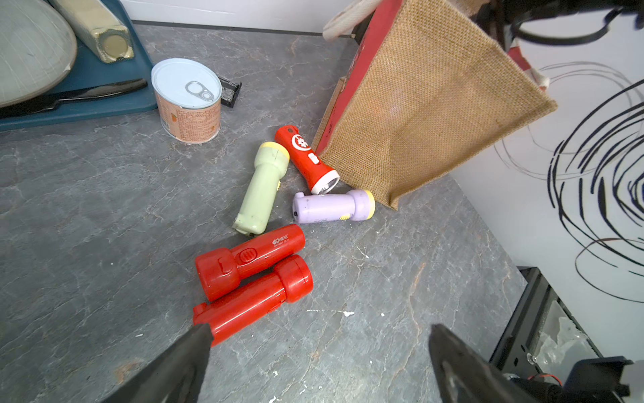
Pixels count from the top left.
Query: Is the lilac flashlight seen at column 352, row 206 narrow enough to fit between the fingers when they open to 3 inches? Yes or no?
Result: yes
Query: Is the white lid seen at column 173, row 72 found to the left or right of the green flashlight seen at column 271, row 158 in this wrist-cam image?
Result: left
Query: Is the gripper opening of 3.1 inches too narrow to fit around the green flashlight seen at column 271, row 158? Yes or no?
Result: no
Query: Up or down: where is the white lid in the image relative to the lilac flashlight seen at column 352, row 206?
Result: up
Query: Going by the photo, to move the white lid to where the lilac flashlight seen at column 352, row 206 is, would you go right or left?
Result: right
